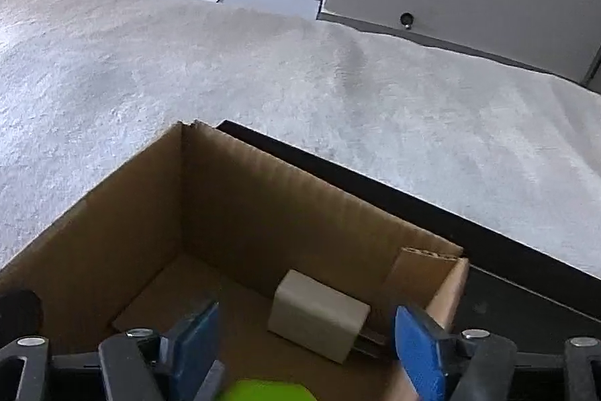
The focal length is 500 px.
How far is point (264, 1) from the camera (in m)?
1.553
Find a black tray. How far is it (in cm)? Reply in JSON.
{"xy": [563, 279], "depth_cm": 29.7}
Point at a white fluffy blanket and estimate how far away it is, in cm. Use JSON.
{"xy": [26, 97], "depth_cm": 37.3}
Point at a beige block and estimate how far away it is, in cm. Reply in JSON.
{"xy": [319, 326], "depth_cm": 23.1}
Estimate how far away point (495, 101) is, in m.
0.461
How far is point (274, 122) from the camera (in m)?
0.403
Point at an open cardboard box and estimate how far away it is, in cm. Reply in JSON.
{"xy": [241, 191], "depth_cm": 22.8}
